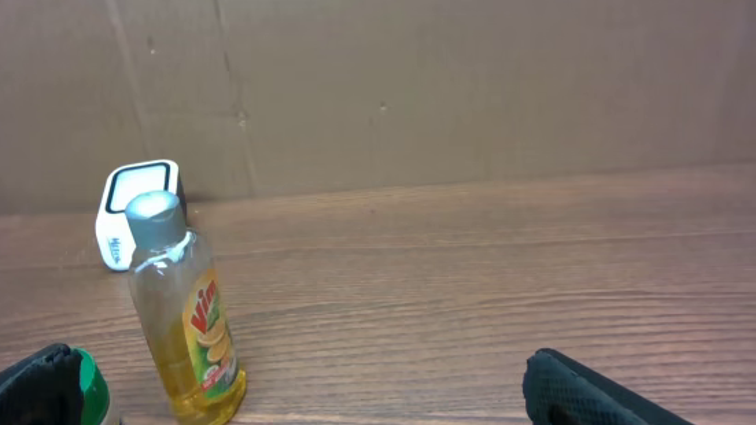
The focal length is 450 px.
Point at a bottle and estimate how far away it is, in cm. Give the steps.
Pixel: (174, 288)
Edges: (142, 322), (220, 300)
Size in pixels = √((220 − 142)² + (322 − 300)²) = 81 px
True size ≈ 4.8 cm
Depth = focal length × true size / size in pixels = 450 × 4.8 / 81 = 26.7 cm
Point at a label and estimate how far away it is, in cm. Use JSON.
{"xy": [209, 336], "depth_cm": 27.9}
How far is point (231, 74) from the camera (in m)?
0.58
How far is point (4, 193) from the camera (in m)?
0.71
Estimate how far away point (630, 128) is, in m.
0.55
